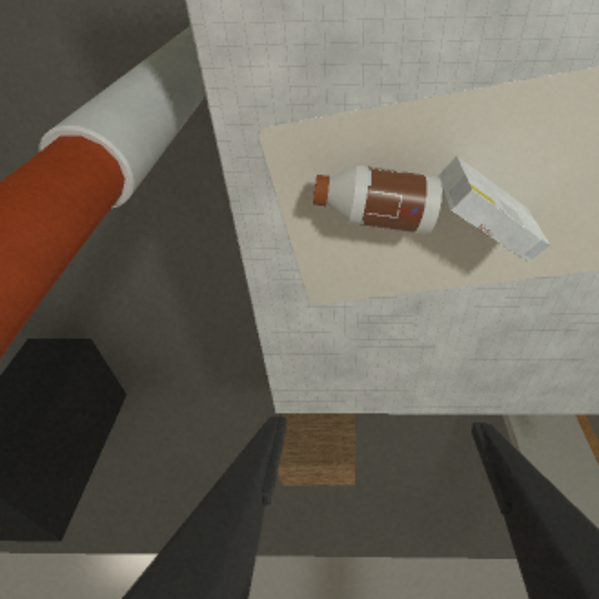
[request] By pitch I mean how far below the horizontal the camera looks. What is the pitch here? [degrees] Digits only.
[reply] 46
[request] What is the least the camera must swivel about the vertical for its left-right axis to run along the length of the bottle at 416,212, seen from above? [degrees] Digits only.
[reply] 5
